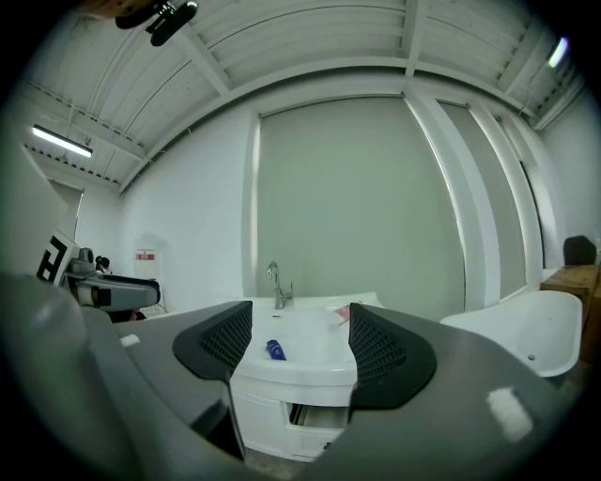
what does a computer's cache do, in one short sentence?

It keeps frequently used data close at hand so it can be accessed faster.

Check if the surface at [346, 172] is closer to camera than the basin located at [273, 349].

nope

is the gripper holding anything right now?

No, the jaws are open with nothing between their pads.

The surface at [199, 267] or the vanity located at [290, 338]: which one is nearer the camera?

the vanity located at [290, 338]

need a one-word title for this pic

Washroom

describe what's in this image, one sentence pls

A wrist or gripper camera's fisheye view shows two open gripper fingers in front of a white sink cabinet with a tap, with a large covered window behind it and a white tub off to the right.

